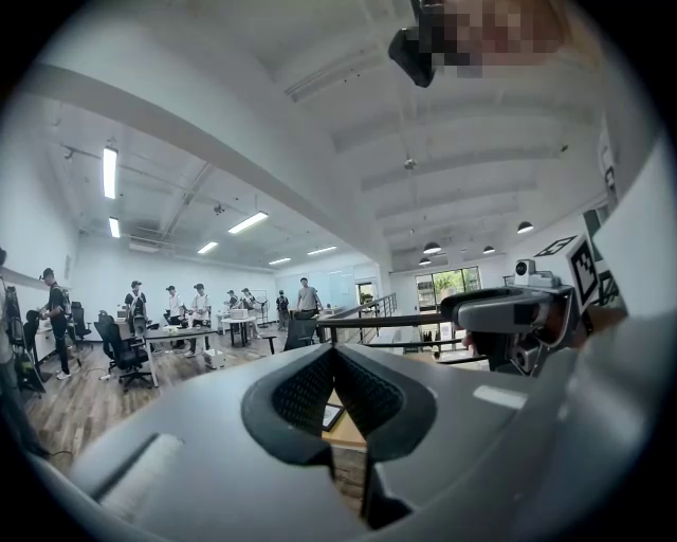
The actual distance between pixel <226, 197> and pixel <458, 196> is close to 654 centimetres.
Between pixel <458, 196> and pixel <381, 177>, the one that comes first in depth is pixel <381, 177>.
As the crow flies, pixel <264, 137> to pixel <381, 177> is 312 centimetres.
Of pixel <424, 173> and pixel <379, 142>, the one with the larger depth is pixel <424, 173>.
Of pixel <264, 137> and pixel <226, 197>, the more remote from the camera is pixel <226, 197>.
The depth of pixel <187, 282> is 453 centimetres.
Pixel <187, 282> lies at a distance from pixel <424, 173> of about 812 centimetres.
